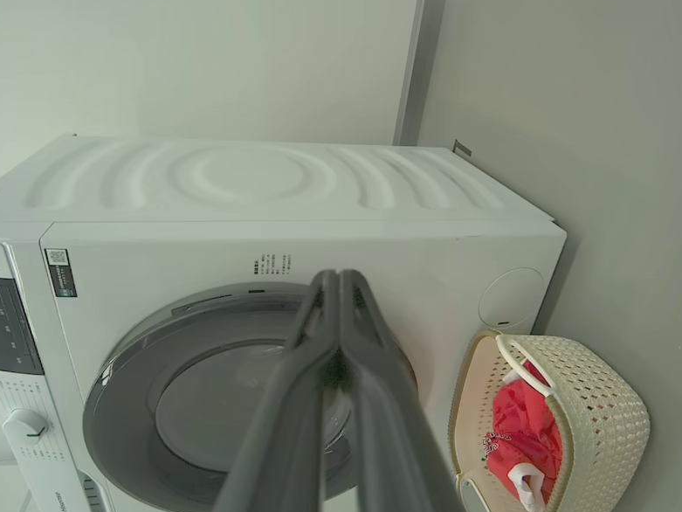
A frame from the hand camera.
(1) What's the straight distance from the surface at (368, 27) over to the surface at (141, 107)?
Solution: 55.5 cm
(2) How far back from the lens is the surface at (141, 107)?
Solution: 100.5 cm
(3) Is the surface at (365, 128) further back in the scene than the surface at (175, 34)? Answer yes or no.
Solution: yes
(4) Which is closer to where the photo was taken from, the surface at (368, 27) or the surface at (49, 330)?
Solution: the surface at (49, 330)
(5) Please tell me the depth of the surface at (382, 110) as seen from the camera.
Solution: 111.1 cm
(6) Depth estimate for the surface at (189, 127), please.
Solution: 103.9 cm
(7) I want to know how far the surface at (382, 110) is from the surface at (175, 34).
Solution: 50.9 cm
